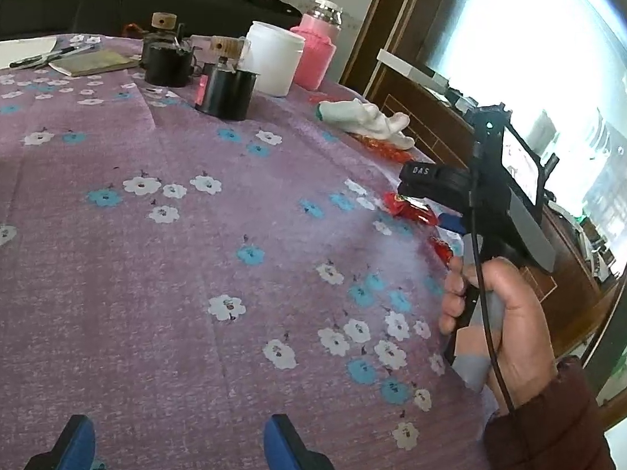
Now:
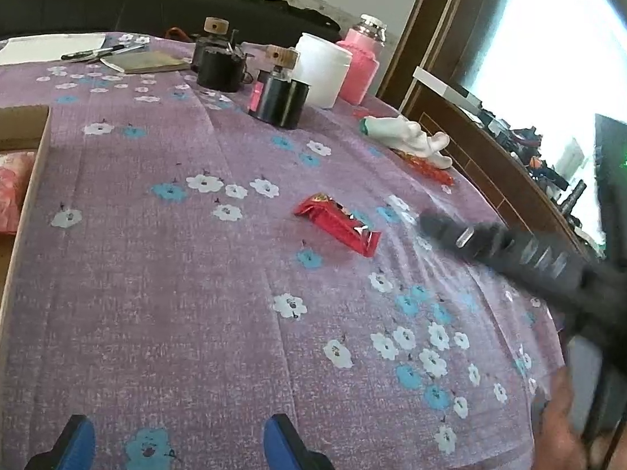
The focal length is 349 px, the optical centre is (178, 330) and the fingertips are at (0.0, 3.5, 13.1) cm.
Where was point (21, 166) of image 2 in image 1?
out of view
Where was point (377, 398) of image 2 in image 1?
[324, 398]
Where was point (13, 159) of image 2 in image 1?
out of view
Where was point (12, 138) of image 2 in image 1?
out of view
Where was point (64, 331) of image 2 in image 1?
out of view
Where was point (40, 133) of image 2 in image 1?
out of view
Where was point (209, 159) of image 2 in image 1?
[148, 159]
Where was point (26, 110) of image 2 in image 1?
out of view
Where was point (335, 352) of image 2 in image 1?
[276, 353]
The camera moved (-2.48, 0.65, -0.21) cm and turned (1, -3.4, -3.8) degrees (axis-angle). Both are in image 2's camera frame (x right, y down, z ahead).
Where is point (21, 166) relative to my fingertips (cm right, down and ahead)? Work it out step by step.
Same point in image 1: out of view, so can't triangulate
Estimated depth: about 19.4 cm
Right of the camera: about -10.3 cm
Down from the camera: about -10.8 cm
From the fingertips = (right, down, depth) - fingertips = (-10.3, -10.8, 19.4) - (0.0, 3.5, 13.1) = (-10.3, -14.3, 6.3) cm
Would the fingertips close on that exact spot? no
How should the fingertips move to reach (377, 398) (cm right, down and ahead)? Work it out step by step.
Same point in image 1: (324, 398)
Lens distortion: too large to triangulate
Estimated depth: about 16.6 cm
Right of the camera: about 10.8 cm
Down from the camera: about 3.7 cm
From the fingertips = (right, down, depth) - fingertips = (10.8, 3.7, 16.6) - (0.0, 3.5, 13.1) = (10.8, 0.2, 3.5) cm
Would the fingertips close on that exact spot? no
